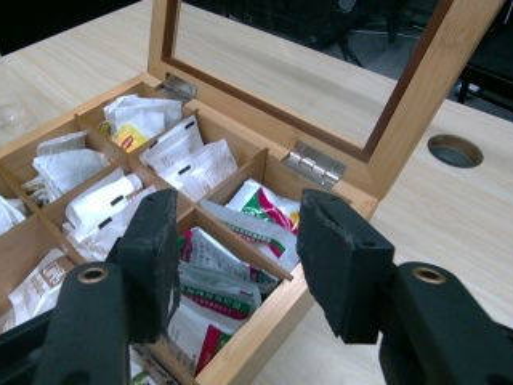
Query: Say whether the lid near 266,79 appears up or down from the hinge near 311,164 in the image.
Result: Up
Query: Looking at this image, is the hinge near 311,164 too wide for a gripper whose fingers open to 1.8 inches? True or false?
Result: False
